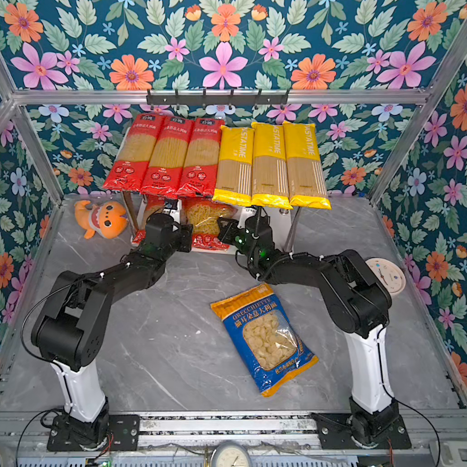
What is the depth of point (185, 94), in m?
0.940
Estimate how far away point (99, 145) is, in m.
1.097
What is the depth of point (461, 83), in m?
0.859
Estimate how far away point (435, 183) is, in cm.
96.1
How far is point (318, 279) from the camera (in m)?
0.597
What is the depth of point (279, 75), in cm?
91.8
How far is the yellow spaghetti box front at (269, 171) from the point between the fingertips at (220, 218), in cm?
27.9
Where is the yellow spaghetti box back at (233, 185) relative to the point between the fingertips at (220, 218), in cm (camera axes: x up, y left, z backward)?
6.7, -1.4, 26.4
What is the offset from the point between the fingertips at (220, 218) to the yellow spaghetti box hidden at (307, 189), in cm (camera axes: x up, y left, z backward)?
5.6, -17.4, 28.2
